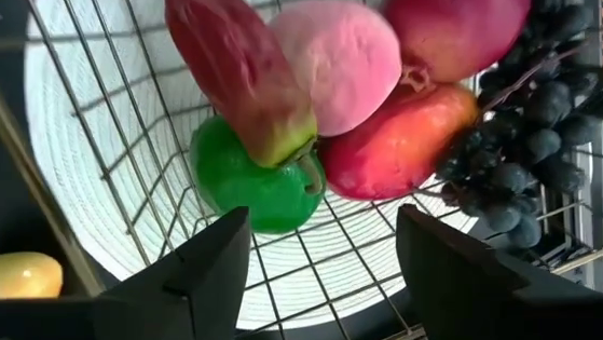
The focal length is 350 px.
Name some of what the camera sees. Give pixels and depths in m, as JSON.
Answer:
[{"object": "long red-green fruit", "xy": [236, 66], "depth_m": 0.152}]

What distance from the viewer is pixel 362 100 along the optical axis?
0.186 m

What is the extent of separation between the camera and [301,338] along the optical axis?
0.323m

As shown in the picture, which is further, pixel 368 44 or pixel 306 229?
pixel 306 229

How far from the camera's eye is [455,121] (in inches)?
8.73

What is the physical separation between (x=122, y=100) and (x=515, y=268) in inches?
8.71

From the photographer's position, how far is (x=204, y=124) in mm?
196

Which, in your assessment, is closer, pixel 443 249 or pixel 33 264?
pixel 443 249

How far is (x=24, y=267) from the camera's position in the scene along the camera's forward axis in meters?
0.203

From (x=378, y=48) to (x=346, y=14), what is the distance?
0.078 feet

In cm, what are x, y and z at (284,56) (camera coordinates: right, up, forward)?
(-0.8, 5.3, 16.4)

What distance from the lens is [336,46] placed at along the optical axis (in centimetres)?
17.6

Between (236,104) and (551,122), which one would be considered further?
(551,122)

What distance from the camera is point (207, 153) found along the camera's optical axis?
0.189 m

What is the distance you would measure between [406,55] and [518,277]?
15.7cm

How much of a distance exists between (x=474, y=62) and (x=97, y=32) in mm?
214

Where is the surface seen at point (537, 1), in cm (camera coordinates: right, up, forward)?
(13.6, 9.7, 20.0)

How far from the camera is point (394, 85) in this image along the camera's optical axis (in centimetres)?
19.8
